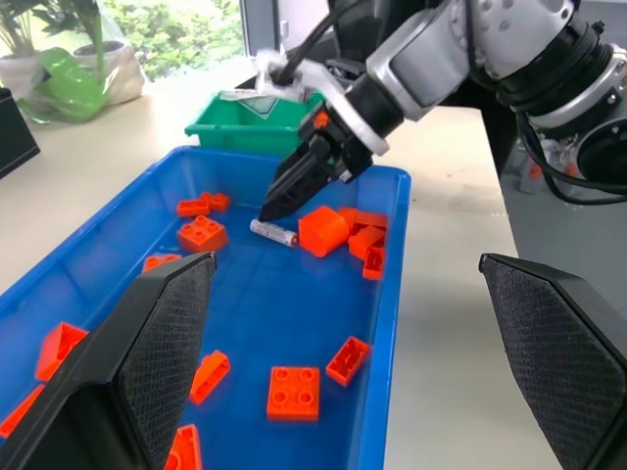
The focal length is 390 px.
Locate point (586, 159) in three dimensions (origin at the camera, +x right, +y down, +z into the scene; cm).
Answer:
(18.2, -5.3, 25.2)

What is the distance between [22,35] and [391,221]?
0.600 metres

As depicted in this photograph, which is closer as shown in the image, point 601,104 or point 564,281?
point 564,281

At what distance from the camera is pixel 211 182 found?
379 millimetres

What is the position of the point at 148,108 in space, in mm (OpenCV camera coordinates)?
(-278, -222, 647)

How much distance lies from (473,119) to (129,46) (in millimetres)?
581

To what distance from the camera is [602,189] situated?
251mm

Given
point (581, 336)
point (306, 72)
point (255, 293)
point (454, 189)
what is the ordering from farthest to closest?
point (454, 189)
point (255, 293)
point (306, 72)
point (581, 336)

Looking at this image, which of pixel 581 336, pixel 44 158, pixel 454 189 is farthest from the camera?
pixel 44 158

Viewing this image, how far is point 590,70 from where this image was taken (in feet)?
0.734

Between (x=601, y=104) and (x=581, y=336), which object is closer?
(x=581, y=336)

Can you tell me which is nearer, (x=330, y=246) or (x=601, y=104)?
(x=601, y=104)

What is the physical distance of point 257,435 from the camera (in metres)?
0.211

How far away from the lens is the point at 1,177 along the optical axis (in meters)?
0.467

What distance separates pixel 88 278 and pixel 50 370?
0.237ft

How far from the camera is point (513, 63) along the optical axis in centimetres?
22.6

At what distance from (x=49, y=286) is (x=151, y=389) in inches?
8.84

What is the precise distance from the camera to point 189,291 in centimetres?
8.5

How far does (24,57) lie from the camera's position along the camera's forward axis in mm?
549

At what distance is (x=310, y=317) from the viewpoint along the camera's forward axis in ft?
0.906

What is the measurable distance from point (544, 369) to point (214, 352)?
0.653 feet

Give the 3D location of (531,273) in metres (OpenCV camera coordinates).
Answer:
(0.047, 0.007, 0.082)

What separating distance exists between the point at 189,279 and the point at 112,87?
2.186 ft
